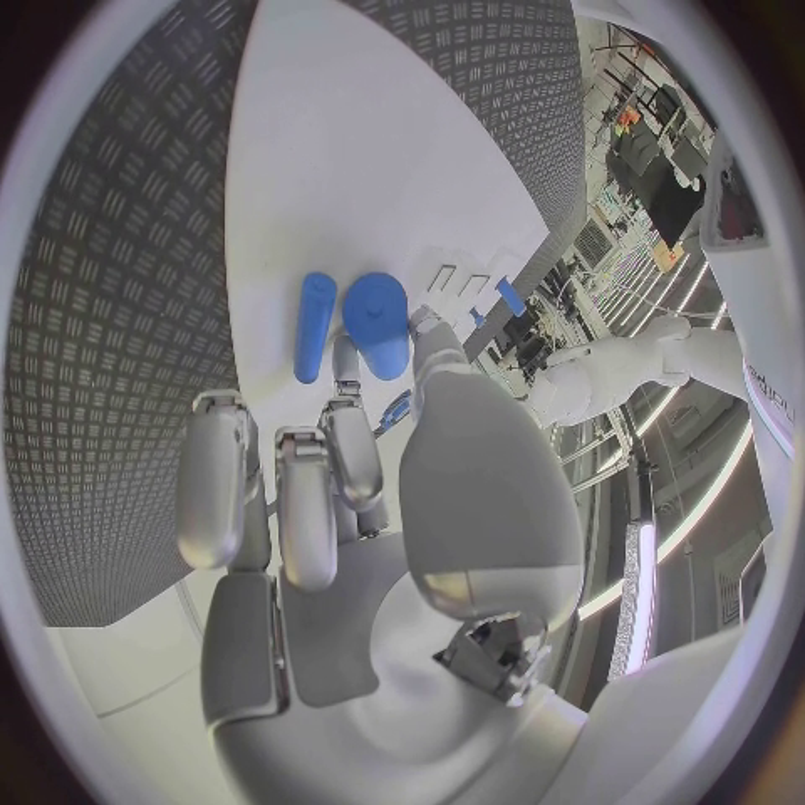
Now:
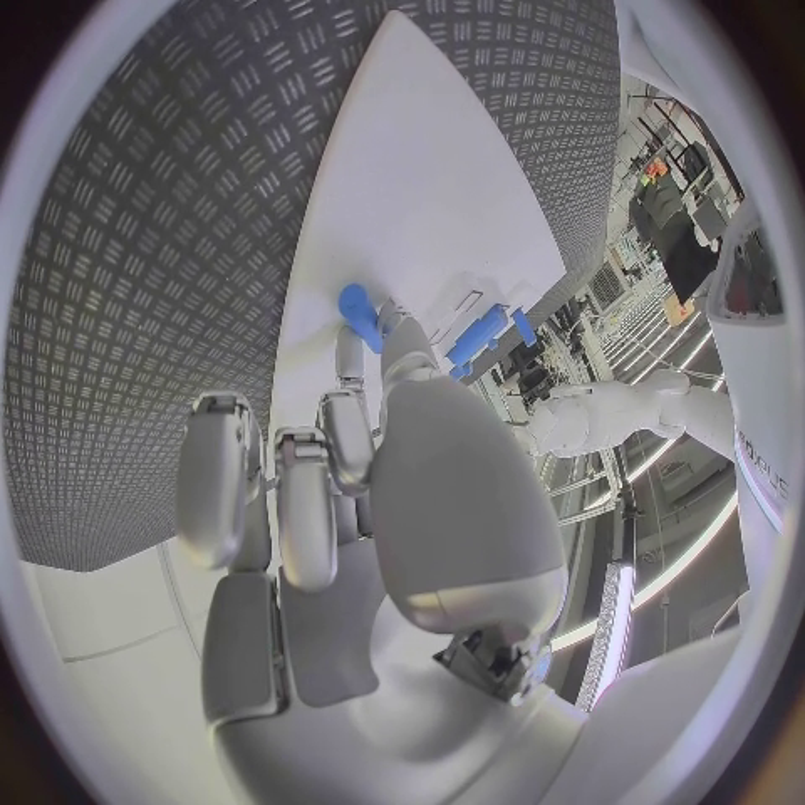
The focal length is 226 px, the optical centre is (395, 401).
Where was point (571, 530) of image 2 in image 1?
[586, 495]
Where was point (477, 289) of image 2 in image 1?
[448, 263]
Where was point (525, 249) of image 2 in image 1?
[499, 212]
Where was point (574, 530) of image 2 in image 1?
[589, 495]
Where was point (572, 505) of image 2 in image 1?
[585, 470]
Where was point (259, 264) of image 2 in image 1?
[199, 287]
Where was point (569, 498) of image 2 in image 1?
[581, 464]
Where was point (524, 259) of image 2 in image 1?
[499, 224]
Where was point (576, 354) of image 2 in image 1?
[570, 317]
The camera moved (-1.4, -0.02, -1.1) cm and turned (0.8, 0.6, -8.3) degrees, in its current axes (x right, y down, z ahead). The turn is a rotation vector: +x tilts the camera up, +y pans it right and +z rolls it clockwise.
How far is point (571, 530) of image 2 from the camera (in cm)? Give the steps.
In image 1: (586, 495)
Lens distortion: too large to triangulate
Depth by eye ≈ 190.2 cm
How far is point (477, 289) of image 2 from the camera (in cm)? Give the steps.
In image 1: (448, 263)
Lens distortion: too large to triangulate
Depth by eye ≈ 14.5 cm
